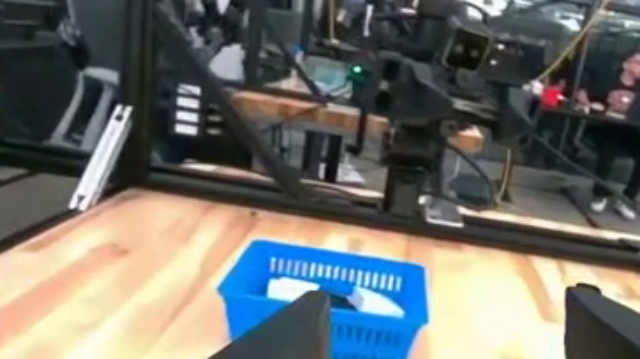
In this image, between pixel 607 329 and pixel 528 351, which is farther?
pixel 528 351

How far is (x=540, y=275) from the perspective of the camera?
660mm

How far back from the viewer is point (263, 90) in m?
1.933

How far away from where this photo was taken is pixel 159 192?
79.7cm

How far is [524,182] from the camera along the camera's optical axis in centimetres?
424.7

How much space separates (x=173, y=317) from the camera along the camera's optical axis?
19.05 inches

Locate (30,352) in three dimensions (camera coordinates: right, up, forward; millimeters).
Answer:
(-198, -121, 421)

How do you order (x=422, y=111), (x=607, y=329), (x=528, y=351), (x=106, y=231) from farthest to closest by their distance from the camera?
(x=106, y=231) > (x=422, y=111) > (x=528, y=351) > (x=607, y=329)

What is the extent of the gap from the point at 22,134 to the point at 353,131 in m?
1.001

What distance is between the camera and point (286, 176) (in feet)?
2.540

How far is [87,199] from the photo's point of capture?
0.708 m

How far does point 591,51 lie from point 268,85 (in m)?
3.274

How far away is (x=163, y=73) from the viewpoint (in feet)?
2.577

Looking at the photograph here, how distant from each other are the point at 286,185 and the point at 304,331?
2.271 ft

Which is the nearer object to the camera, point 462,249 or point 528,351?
point 528,351

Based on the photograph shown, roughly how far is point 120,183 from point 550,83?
3702mm

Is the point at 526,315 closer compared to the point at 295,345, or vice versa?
the point at 295,345

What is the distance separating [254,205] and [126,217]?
16.1 centimetres

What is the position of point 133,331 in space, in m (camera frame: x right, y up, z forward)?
(-0.141, -0.118, 0.458)

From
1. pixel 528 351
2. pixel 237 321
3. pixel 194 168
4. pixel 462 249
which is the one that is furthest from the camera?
pixel 194 168

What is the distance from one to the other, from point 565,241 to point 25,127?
2.495ft

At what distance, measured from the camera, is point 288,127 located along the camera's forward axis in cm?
177.4

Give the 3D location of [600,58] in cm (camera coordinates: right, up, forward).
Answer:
(217.5, 94.7, 426.0)
